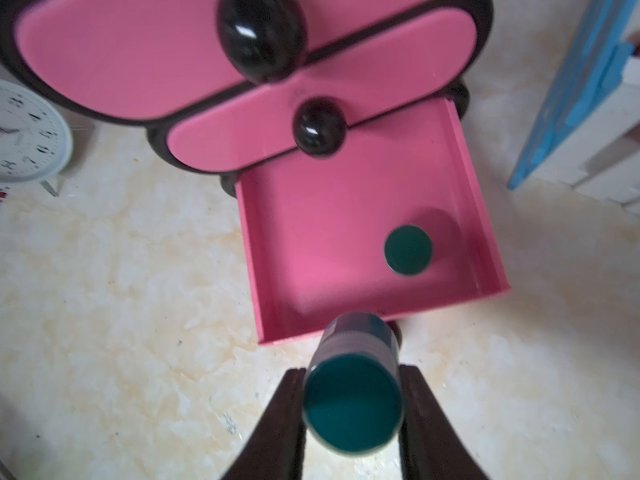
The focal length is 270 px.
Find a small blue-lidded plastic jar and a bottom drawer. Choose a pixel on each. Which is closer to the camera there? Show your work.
Small blue-lidded plastic jar: at (352, 392), depth ≈ 7.9 cm
Bottom drawer: at (320, 211), depth ≈ 23.5 cm
Comparison: 7.9 < 23.5
Answer: small blue-lidded plastic jar
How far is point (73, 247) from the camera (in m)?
0.306
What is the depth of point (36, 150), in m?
0.298
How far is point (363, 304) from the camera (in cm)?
21.4
